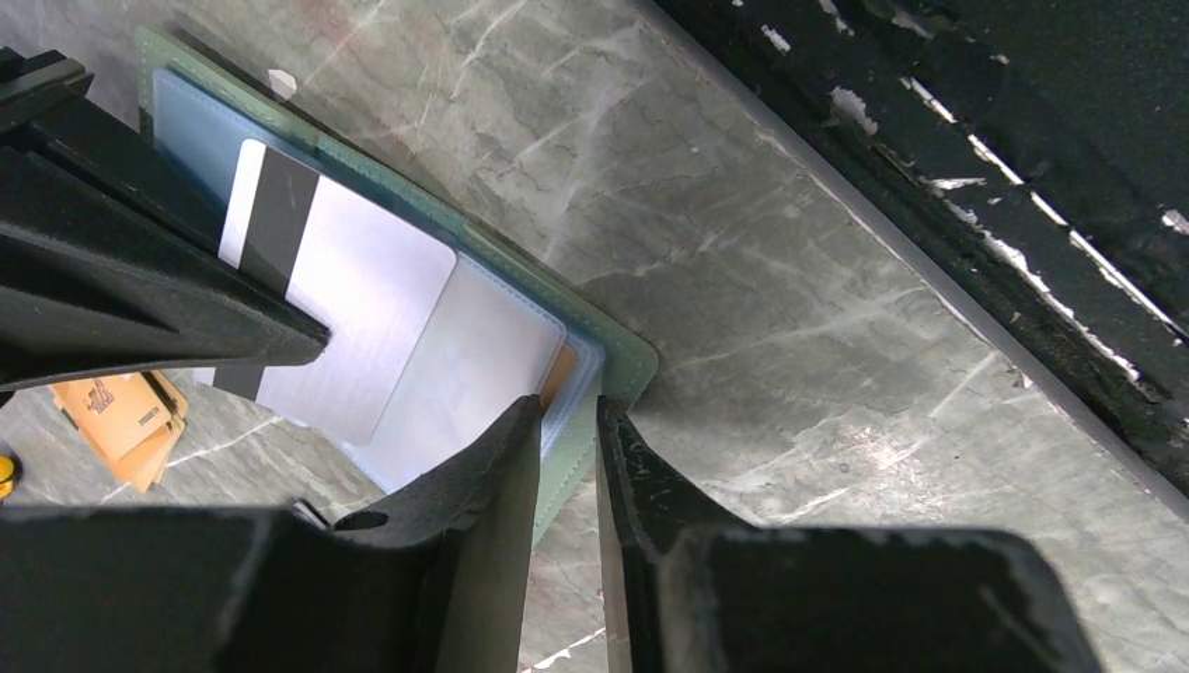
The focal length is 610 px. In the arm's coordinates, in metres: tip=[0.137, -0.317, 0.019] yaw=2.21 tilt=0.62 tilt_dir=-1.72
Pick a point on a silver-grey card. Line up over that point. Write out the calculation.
Silver-grey card: pixel (338, 302)
Going straight down, the gripper lands at: (578, 401)
Gap right in the picture: about -0.066 m
Gap up in the picture: about 0.019 m
Picture right, in the arm's axes = (cos(yaw), sin(yaw)) = (cos(2.21), sin(2.21)) = (-0.597, 0.803)
Picture up, in the arm's axes = (-sin(yaw), cos(yaw)) = (-0.803, -0.597)
Move = gap right * picture right + gap up * picture up = -0.066 * (-0.597, 0.803) + 0.019 * (-0.803, -0.597) = (0.024, -0.064) m
New position = tip + move = (0.137, -0.317) + (0.024, -0.064) = (0.161, -0.381) m
Length of the move = sqrt(0.024^2 + (-0.064)^2) = 0.068 m
Already lined up (within 0.02 m)? 0.068 >= 0.02, so no
